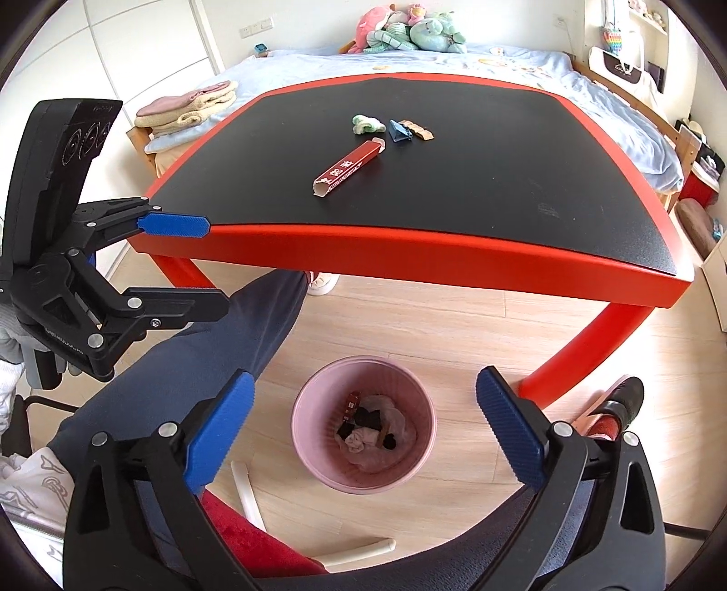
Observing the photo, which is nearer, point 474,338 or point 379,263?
point 379,263

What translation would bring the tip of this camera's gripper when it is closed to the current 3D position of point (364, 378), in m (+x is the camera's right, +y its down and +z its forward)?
(0.002, 0.109, 0.347)

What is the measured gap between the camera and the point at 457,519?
407mm

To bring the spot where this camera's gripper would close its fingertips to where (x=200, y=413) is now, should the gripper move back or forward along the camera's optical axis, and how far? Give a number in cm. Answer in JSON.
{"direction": "back", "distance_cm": 5.4}

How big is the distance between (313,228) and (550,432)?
19.1 centimetres

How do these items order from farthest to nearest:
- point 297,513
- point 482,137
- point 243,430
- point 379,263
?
point 243,430
point 297,513
point 482,137
point 379,263

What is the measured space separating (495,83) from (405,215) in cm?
47.4

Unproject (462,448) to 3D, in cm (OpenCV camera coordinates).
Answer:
(20.8, 31.8, 49.3)

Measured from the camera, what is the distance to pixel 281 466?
20.55 inches

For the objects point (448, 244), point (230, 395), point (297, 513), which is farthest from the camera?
point (297, 513)

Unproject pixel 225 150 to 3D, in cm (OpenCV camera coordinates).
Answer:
(-20.6, -21.6, 34.1)

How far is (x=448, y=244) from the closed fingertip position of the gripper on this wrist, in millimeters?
102

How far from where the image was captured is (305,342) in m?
0.689

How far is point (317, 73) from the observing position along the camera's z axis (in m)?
0.830

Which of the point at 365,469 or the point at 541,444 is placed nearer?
the point at 541,444

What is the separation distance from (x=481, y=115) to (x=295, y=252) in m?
0.305

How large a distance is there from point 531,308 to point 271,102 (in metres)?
0.787

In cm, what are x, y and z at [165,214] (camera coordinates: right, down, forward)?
(-14.8, -6.0, 16.5)

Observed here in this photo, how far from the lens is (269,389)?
2.067 feet

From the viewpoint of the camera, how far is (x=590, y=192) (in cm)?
18.9

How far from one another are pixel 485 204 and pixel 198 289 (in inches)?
7.81

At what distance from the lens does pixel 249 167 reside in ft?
0.938

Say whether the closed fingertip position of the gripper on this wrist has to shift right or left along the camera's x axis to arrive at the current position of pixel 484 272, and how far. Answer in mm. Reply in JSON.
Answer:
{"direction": "right", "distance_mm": 86}

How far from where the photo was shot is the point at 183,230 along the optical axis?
0.180 meters

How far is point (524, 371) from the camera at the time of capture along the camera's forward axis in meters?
0.556

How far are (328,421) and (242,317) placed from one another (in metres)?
0.264

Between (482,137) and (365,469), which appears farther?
(365,469)
